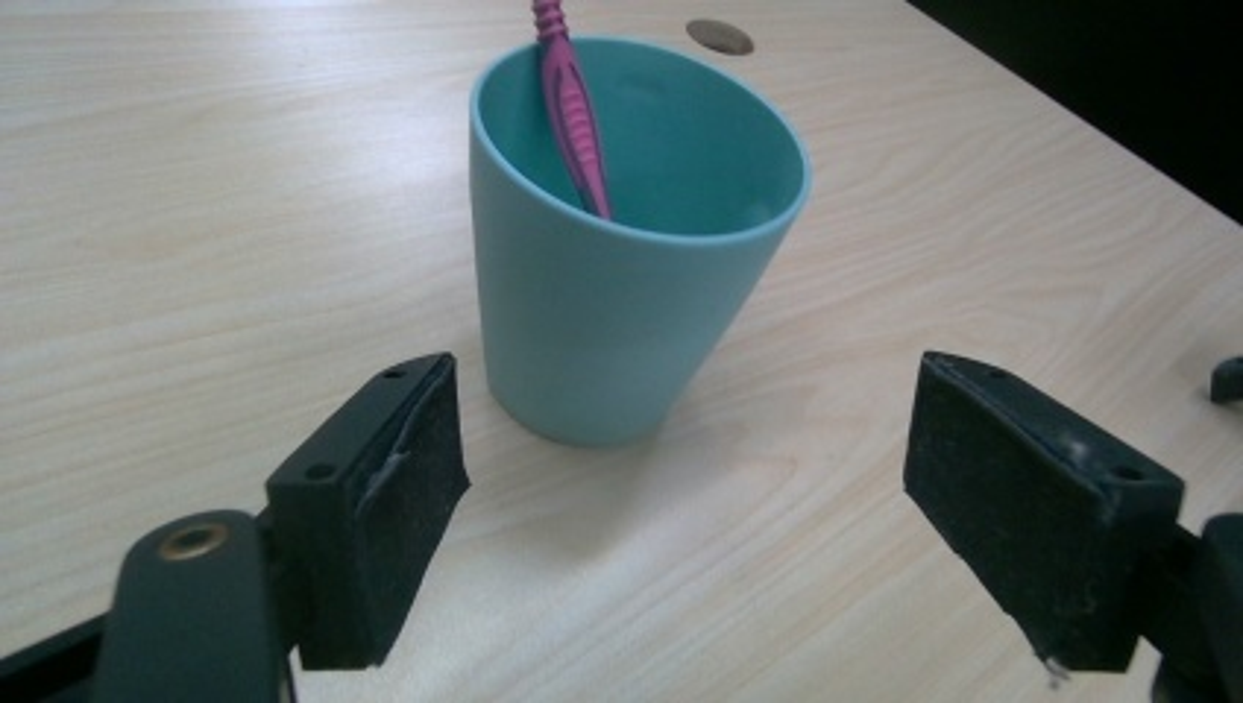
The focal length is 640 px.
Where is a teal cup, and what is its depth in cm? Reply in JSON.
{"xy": [614, 294], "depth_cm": 14.7}
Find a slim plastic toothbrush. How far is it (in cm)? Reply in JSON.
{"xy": [573, 115], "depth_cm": 17.5}
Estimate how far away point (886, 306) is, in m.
0.294
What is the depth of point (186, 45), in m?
0.301
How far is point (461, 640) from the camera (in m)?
0.169
